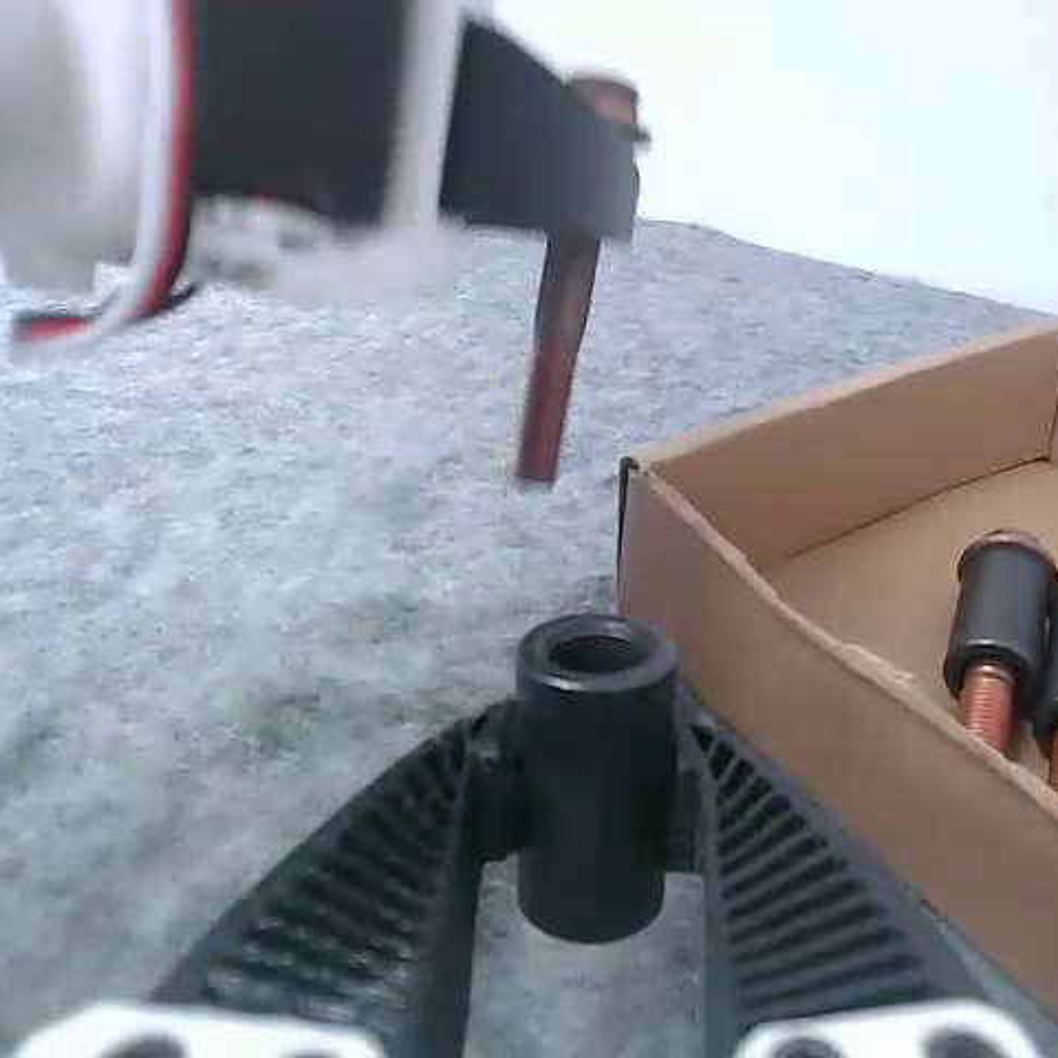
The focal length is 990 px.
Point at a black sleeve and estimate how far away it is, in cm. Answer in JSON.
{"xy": [589, 772], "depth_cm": 10.7}
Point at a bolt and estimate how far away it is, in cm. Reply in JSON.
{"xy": [567, 307], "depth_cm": 17.5}
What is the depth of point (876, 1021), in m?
0.073
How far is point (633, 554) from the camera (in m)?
0.202
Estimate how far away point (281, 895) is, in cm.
8.5
